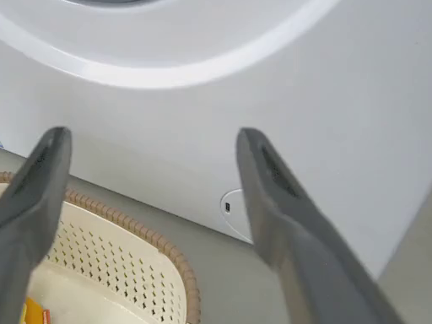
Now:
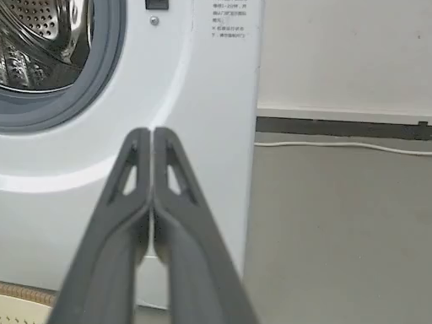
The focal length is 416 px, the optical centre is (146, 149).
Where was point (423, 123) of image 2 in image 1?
out of view
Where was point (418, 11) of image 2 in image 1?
out of view
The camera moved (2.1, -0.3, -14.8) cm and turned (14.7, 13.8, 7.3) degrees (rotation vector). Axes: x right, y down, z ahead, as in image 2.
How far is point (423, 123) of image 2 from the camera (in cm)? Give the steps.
Same point in image 1: out of view, so can't triangulate
Estimated depth: about 88.5 cm
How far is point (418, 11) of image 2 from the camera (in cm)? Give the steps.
Same point in image 1: out of view, so can't triangulate
Estimated depth: about 78.8 cm
